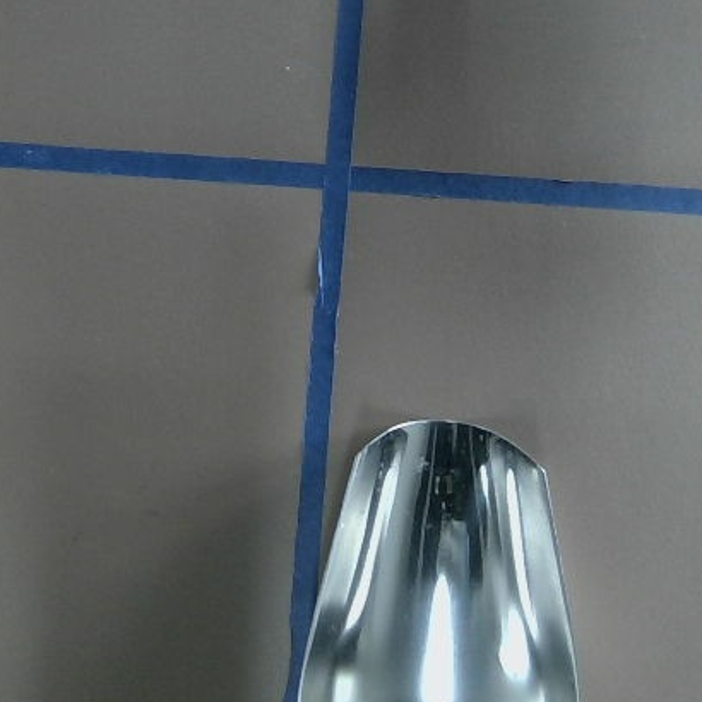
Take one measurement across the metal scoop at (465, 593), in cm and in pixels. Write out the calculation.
True span ~ 9.2 cm
Edges: (321, 593), (562, 593)
Span in pixels = 562 - 321 = 241 px
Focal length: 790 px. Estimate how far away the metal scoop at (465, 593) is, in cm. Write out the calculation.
Depth = focal length * true span / span in pixels = 790 * 9.2 / 241 = 30.2 cm
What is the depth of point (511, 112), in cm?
31.2
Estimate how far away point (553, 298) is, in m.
0.312
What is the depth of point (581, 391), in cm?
31.2
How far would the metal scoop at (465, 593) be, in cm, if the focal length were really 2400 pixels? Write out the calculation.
Depth = focal length * true span / span in pixels = 2400 * 9.2 / 241 = 91.6 cm
